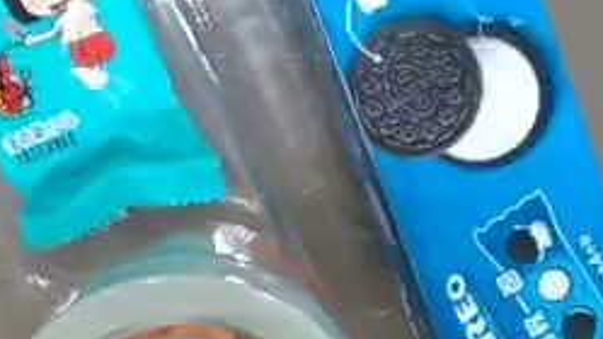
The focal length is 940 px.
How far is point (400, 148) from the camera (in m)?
0.268
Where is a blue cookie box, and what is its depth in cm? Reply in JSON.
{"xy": [492, 320], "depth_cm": 27.5}
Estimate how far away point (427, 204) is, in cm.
27.1
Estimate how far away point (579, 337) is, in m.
0.276
